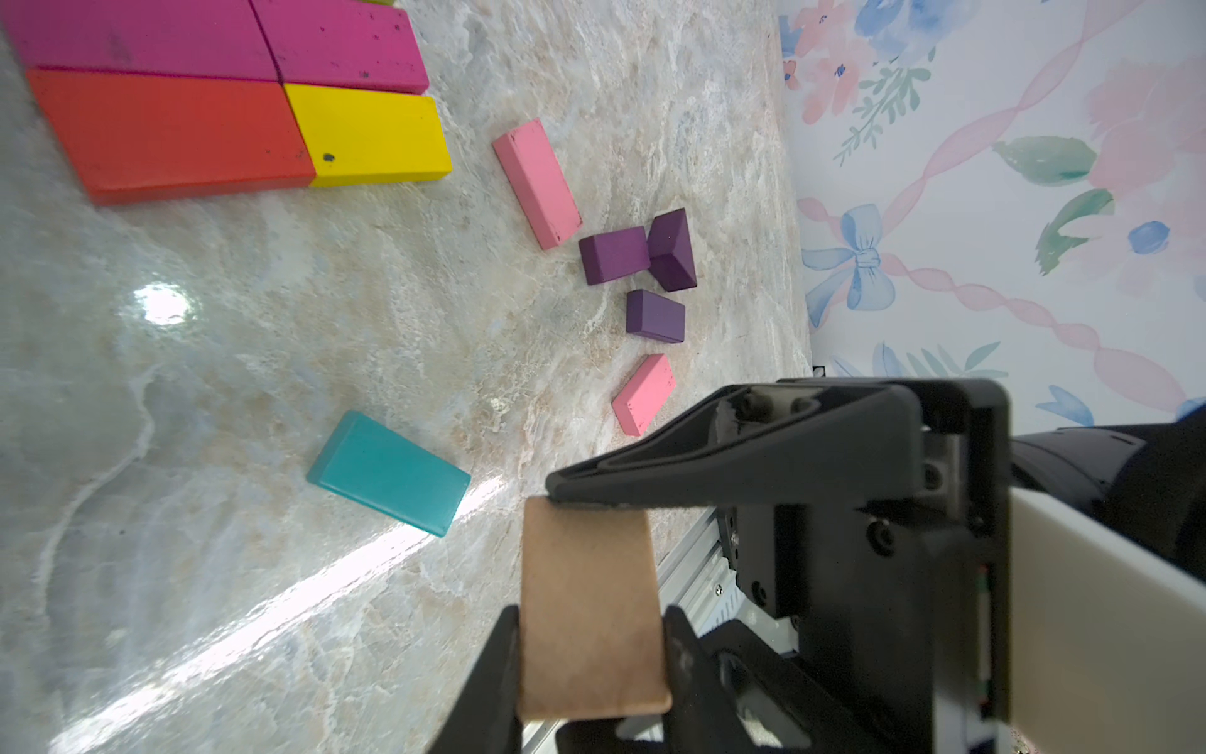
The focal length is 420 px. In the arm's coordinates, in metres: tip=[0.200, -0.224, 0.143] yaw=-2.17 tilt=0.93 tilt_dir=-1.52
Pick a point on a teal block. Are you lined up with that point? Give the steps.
Teal block: pixel (370, 467)
Spot straight below the gripper: (594, 622)
Error right in the picture ≈ -0.007 m
Error up in the picture ≈ 0.022 m
Picture right, in the arm's axes = (cos(yaw), sin(yaw)) = (cos(-2.17), sin(-2.17)) = (-0.564, -0.826)
Picture up, in the arm's axes = (-sin(yaw), cos(yaw)) = (0.826, -0.564)
Move = error right × picture right + error up × picture up = -0.007 × (-0.564, -0.826) + 0.022 × (0.826, -0.564) = (0.022, -0.007) m
Goal = tip + move = (0.200, -0.224) + (0.022, -0.007) = (0.222, -0.231) m
Length of the move = √(0.022² + (-0.007)²) = 0.023 m
Lined up (within 0.02 m)? 0.023 ≥ 0.02, so no
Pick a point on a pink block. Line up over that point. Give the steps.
Pink block: pixel (525, 150)
Spot straight below the gripper: (594, 622)
Error right in the picture ≈ 0.067 m (as if seen from straight overhead; perspective puts the point's pixel left of the landing spot)
Error up in the picture ≈ 0.174 m
Picture right, in the arm's axes = (cos(yaw), sin(yaw)) = (cos(-2.17), sin(-2.17)) = (-0.564, -0.826)
Picture up, in the arm's axes = (-sin(yaw), cos(yaw)) = (0.826, -0.564)
Move = error right × picture right + error up × picture up = 0.067 × (-0.564, -0.826) + 0.174 × (0.826, -0.564) = (0.106, -0.153) m
Goal = tip + move = (0.200, -0.224) + (0.106, -0.153) = (0.306, -0.377) m
Length of the move = √(0.106² + (-0.153)²) = 0.186 m
Lined up to begin with (within 0.02 m)? 0.186 ≥ 0.02, so no
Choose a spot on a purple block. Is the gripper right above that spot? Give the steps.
Purple block: pixel (672, 260)
Spot straight below the gripper: (594, 622)
Error right in the picture ≈ 0.202 m
Error up in the picture ≈ 0.146 m
Picture right, in the arm's axes = (cos(yaw), sin(yaw)) = (cos(-2.17), sin(-2.17)) = (-0.564, -0.826)
Picture up, in the arm's axes = (-sin(yaw), cos(yaw)) = (0.826, -0.564)
Move = error right × picture right + error up × picture up = 0.202 × (-0.564, -0.826) + 0.146 × (0.826, -0.564) = (0.007, -0.249) m
Goal = tip + move = (0.200, -0.224) + (0.007, -0.249) = (0.207, -0.473) m
Length of the move = √(0.007² + (-0.249)²) = 0.249 m
Lined up (within 0.02 m)? 0.249 ≥ 0.02, so no
